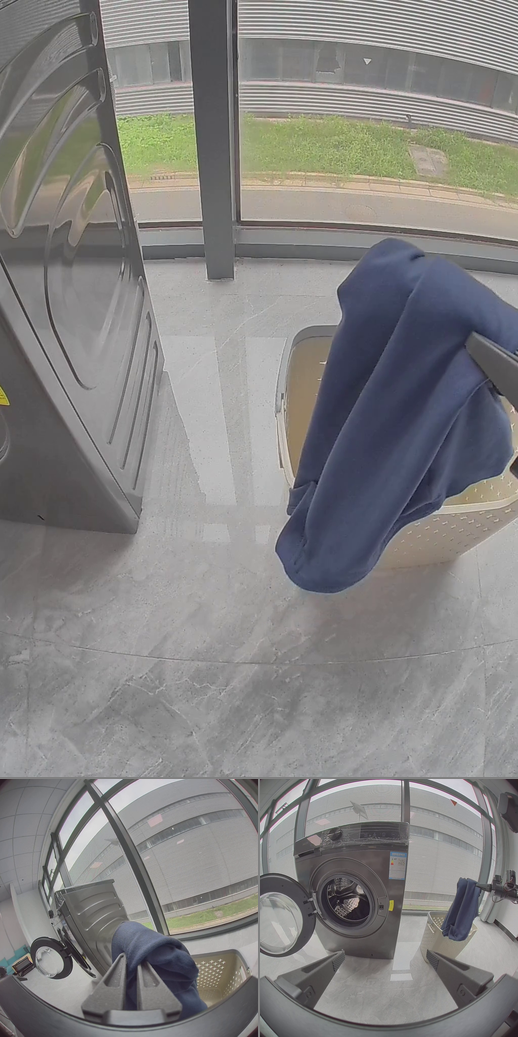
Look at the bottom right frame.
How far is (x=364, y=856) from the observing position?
0.999 feet

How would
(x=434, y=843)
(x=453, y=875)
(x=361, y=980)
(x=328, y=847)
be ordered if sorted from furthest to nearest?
(x=453, y=875) → (x=434, y=843) → (x=361, y=980) → (x=328, y=847)

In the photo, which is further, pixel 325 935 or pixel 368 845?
pixel 325 935

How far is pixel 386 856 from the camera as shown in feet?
1.008

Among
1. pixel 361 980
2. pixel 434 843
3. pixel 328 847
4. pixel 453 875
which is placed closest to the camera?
pixel 328 847

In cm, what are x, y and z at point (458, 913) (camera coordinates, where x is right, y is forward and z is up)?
(32.7, 34.8, -2.7)

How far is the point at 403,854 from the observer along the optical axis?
0.308 meters

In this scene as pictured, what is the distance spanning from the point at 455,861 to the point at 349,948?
1.645 m

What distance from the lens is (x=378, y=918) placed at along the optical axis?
0.445 metres

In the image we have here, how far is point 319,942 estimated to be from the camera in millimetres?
665

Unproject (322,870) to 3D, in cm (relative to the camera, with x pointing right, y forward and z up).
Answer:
(-31.3, 32.5, 17.9)

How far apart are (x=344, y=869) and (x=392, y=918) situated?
326 millimetres

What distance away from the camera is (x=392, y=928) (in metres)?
0.470

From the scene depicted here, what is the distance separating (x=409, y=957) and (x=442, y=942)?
0.310m

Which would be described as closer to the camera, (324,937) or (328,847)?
(328,847)

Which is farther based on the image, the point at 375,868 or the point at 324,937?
the point at 324,937

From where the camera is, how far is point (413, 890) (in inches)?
46.46

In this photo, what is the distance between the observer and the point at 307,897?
0.343 metres

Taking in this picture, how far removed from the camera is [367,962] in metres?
0.593

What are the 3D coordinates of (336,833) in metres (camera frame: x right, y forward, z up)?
(-0.202, 0.241, 0.292)

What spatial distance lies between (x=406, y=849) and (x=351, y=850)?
8.56 inches

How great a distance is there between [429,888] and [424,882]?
0.107 metres

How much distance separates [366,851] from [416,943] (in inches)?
32.79
